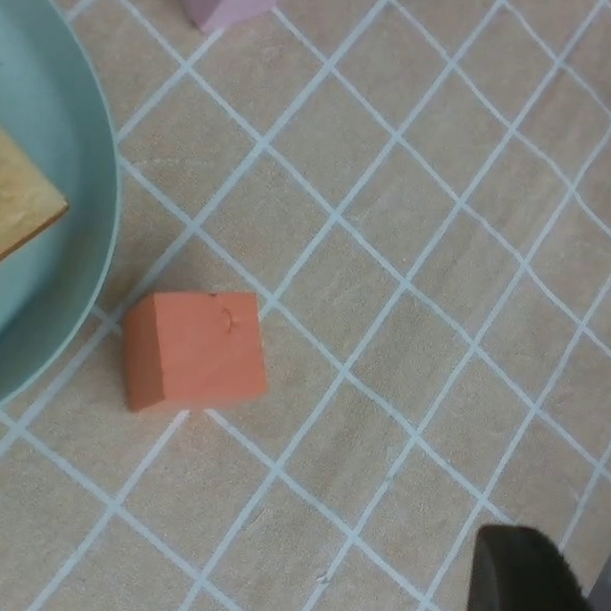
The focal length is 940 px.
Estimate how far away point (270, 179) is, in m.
0.359
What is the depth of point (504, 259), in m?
0.402
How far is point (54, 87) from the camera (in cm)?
31.9
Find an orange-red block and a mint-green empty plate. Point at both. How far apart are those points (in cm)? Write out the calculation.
Orange-red block: at (193, 350), depth ~ 29.7 cm
Mint-green empty plate: at (88, 205), depth ~ 31.6 cm
Gap in the image plane ~ 6.1 cm
Depth gap = 31.6 - 29.7 = 1.9 cm
Total distance = sqrt(gap in the image plane**2 + depth gap**2) = sqrt(6.1**2 + 1.9**2) = 6.4 cm
